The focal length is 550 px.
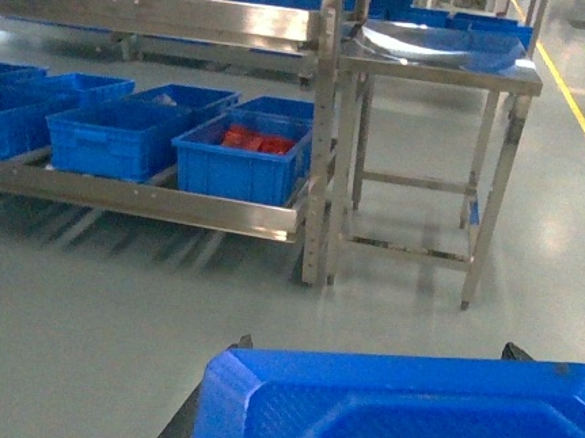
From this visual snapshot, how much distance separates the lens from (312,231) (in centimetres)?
176.1

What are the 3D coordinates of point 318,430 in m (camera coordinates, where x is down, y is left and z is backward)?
(0.025, -0.003, -0.064)

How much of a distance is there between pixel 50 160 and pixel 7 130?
15.4cm

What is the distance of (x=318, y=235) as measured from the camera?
5.806ft

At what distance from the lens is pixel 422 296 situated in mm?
1866

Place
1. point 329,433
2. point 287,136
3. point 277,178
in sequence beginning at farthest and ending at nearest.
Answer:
point 287,136, point 277,178, point 329,433

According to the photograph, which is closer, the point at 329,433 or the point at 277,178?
the point at 329,433

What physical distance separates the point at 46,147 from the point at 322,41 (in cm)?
104.9

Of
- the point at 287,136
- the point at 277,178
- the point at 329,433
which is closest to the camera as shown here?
the point at 329,433

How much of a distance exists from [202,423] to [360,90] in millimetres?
1819

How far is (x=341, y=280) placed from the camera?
193.7cm

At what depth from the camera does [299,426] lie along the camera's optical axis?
67 millimetres

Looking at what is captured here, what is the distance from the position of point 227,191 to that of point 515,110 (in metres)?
0.85

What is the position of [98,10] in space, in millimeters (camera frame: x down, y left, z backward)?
(-527, 487, -1439)

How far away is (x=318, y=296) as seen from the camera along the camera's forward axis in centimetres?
184.8

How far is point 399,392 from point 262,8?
138.7cm

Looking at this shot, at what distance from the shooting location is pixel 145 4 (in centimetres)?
140.5

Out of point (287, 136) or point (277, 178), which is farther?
point (287, 136)

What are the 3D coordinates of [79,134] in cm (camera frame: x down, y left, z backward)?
(-25.6, 64.9, -173.2)

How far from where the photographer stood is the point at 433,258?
1.76 meters

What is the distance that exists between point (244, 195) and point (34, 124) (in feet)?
2.66

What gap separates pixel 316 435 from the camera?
63 mm
